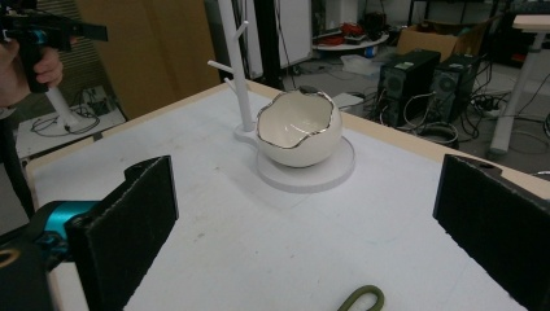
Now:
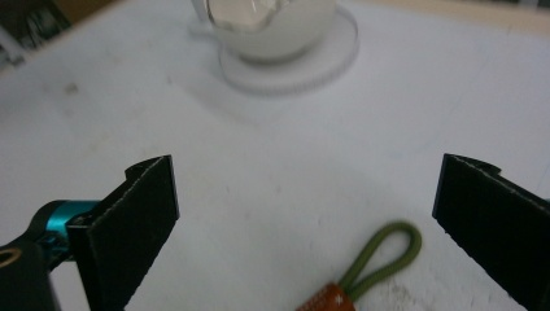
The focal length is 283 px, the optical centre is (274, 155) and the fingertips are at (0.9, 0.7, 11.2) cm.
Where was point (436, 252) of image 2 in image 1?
[393, 309]
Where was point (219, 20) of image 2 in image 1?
[265, 137]
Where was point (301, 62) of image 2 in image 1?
[315, 170]
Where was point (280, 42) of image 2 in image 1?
[304, 156]
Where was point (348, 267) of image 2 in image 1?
out of view
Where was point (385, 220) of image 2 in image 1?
[362, 285]
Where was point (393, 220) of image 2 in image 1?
[367, 286]
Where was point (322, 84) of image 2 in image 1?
[327, 187]
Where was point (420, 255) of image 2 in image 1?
[383, 309]
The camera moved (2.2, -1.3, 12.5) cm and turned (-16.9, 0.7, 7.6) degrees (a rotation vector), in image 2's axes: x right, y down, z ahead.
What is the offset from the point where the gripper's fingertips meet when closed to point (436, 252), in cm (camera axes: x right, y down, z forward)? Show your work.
Match in image 1: (393, 309)
Lens distortion: small
With the camera's turn undone = (393, 309) rotated by (16.9, -0.7, -7.6) degrees = (390, 199)
Disparity in y = 199 - 252 = -53 px
Pixels from centre = 199 - 155 = 44 px
Depth = (focal length × move down - pixels from centre × move ahead) / disparity = (283 × (-1.3) - 44 × 12.5) / (-53) = (-367.9 - 550) / (-53) = -917.9 / (-53) = 17.3 cm
Right of the camera = (x - centre x) × depth / focal length = (436 - 274) × 17.3 / 283 = 9.9 cm
Down from the camera = (y - centre y) × depth / focal length = (252 - 155) × 17.3 / 283 = 5.9 cm
Offset = (right, down, depth) - fingertips = (9.9, 5.9, 17.3) - (0.9, 0.7, 11.2) = (9.0, 5.2, 6.1) cm
Would closing now pinch that exact spot? no
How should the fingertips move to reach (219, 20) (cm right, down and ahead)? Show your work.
Match in image 1: (265, 137)
Lens distortion: small
With the camera's turn undone = (265, 137) rotated by (16.9, -0.7, -7.6) degrees = (253, 51)
Disparity in x = 253 - 219 = 34 px
Pixels from centre = 253 - 274 = -21 px
Depth = (focal length × move right - pixels from centre × move ahead) / disparity = (283 × 2.2 - (-21) × 12.5) / 34 = (622.6 - (-262.5)) / 34 = 885.1 / 34 = 26.0 cm
Right of the camera = (x - centre x) × depth / focal length = (219 - 274) × 26.0 / 283 = -5.1 cm
Down from the camera = (y - centre y) × depth / focal length = (20 - 155) × 26.0 / 283 = -12.4 cm
Offset = (right, down, depth) - fingertips = (-5.1, -12.4, 26.0) - (0.9, 0.7, 11.2) = (-6.0, -13.1, 14.8) cm
Would closing now pinch that exact spot? no
